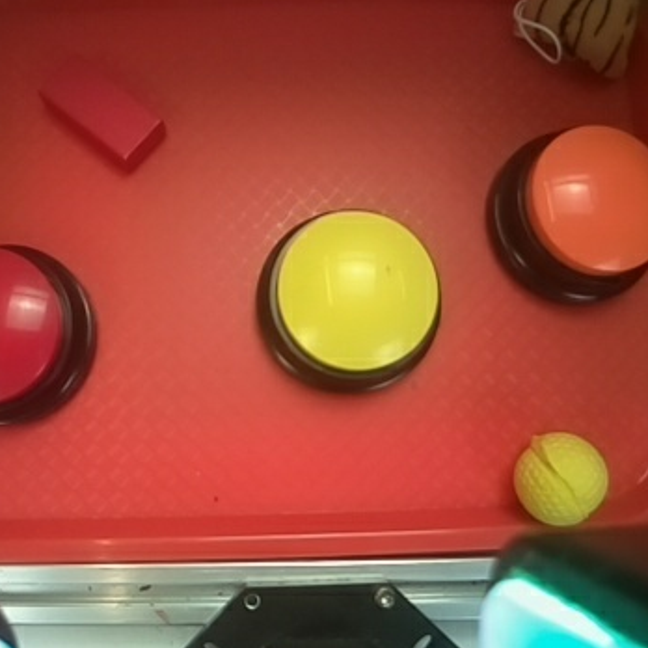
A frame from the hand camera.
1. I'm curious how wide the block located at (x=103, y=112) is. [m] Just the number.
0.032
